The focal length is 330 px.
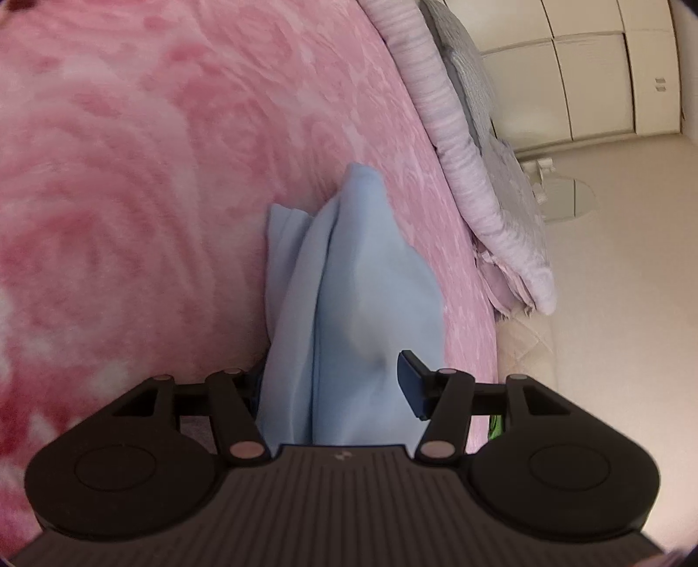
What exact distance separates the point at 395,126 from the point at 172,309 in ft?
1.606

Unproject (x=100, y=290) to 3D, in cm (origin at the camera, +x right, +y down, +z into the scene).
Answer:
(-7.9, 0.3, 8.6)

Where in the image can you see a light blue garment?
[349,262]

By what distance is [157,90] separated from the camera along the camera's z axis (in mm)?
113

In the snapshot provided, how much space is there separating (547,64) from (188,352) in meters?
2.456

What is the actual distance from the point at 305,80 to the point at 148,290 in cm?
24.1

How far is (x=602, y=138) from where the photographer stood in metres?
1.728

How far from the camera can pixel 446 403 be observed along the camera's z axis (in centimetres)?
8.0

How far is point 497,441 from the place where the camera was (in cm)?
5.9

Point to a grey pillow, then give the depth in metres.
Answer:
(473, 74), 0.659 metres

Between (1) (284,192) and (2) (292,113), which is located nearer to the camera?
(1) (284,192)

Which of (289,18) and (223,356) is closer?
(223,356)

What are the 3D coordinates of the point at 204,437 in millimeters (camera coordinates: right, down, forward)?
(-53, 60, 108)

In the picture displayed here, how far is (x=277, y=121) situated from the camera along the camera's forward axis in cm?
20.1

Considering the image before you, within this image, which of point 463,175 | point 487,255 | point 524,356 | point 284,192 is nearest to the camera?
point 284,192

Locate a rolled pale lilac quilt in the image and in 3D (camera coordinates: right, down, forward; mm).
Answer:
[441, 100], at (228, -413, 639)

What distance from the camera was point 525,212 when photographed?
1.058 meters

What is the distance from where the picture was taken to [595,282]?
135.6cm

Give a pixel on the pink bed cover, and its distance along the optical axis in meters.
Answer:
(153,175), 0.111 meters

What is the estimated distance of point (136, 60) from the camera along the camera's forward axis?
10.1 centimetres

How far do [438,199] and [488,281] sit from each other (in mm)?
596
